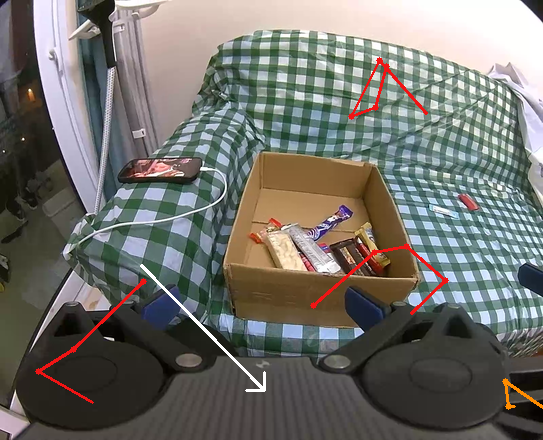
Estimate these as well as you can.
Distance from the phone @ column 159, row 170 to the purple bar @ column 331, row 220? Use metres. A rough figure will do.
around 0.35 metres
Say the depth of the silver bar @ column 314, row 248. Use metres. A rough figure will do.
around 0.46 metres
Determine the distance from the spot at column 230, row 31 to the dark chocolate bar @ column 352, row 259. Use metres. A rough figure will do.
around 0.93 metres
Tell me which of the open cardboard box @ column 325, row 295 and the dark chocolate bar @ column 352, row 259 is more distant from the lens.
the dark chocolate bar
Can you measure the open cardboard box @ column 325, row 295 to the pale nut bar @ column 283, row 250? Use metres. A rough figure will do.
around 0.13 metres
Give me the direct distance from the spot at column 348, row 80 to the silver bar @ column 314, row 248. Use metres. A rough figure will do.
around 0.59 metres
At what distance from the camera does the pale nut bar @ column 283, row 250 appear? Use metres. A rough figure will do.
around 0.45 metres
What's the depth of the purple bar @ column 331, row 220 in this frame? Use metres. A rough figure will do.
around 0.50 metres
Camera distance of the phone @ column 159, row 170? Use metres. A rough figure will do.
around 0.44 metres
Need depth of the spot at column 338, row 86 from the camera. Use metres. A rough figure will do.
around 0.70 metres
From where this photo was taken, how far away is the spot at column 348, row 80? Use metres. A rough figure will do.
around 0.68 metres
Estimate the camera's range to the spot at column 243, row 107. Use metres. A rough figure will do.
around 0.76 metres
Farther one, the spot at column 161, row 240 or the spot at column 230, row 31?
the spot at column 230, row 31
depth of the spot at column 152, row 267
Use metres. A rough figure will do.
around 0.31 metres
